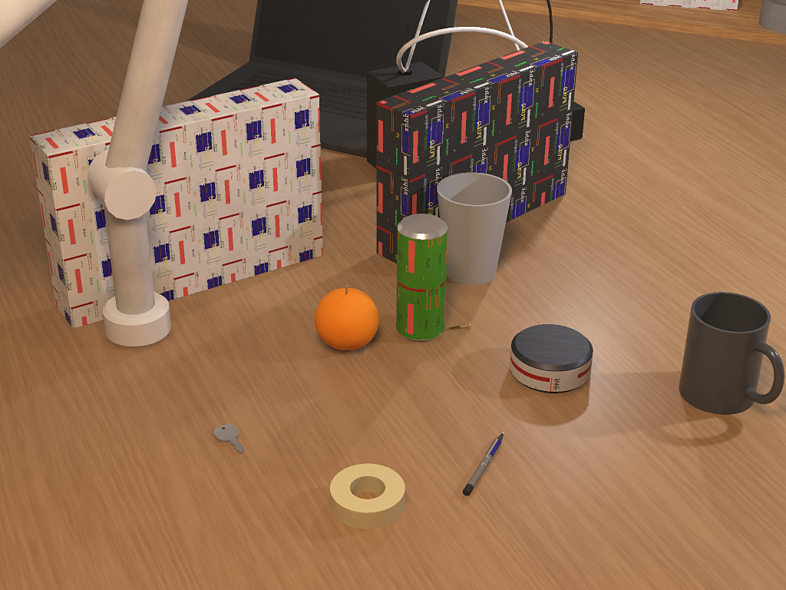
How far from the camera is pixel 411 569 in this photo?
3.508 feet

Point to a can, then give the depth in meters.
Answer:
(551,358), 1.281 meters

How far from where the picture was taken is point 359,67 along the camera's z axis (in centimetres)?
197.4

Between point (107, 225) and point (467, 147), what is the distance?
441 mm

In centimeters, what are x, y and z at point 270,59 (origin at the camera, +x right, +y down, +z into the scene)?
(-19.9, -38.2, 203.4)

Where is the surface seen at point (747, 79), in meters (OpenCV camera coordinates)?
(0.574, -0.349, 2.031)

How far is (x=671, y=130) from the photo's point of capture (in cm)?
185.7

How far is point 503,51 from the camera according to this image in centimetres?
213.2

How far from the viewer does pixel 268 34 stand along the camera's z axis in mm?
2030

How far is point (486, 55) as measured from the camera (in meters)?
2.113

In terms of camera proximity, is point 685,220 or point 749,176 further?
point 749,176

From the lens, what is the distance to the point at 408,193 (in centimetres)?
144.7

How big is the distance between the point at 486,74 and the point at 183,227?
16.06 inches

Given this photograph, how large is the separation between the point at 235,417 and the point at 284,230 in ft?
0.999

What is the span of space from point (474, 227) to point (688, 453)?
1.207 ft

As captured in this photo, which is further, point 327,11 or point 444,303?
point 327,11

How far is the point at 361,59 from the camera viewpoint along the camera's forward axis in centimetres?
197.1

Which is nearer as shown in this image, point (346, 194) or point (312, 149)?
point (312, 149)
